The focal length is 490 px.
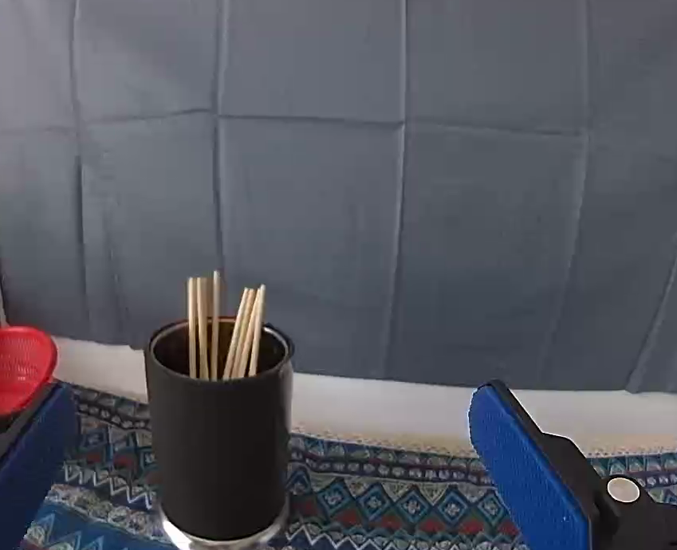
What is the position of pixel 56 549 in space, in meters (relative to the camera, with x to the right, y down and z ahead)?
(-0.214, 0.226, 0.299)

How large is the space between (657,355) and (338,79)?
1.775ft

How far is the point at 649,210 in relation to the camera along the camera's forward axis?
1.647 feet

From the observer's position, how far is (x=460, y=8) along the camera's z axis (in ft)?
1.52

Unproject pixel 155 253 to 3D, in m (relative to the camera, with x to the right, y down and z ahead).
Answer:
(-0.228, -0.026, 0.582)

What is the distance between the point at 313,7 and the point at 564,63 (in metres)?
0.29

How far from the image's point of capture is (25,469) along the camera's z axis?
0.07 metres

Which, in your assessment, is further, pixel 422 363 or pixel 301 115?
pixel 422 363

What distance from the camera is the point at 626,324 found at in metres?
0.55

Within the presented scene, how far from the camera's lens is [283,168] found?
53.3cm

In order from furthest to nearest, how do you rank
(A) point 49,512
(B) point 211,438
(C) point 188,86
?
(C) point 188,86 → (A) point 49,512 → (B) point 211,438

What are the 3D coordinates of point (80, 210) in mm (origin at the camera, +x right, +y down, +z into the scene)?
(-338, -84, 578)

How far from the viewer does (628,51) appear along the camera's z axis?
452 millimetres

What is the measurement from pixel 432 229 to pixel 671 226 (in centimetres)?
31.4

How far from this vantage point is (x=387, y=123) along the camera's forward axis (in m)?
0.51

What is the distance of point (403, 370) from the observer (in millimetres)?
597

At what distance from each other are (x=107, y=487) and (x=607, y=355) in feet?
1.94

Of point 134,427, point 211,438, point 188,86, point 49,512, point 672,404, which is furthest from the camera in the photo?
point 672,404

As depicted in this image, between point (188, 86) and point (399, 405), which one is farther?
point (399, 405)

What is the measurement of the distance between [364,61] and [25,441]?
19.64 inches

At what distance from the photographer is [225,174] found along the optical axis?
1.777ft

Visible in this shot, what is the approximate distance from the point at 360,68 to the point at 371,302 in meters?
0.26
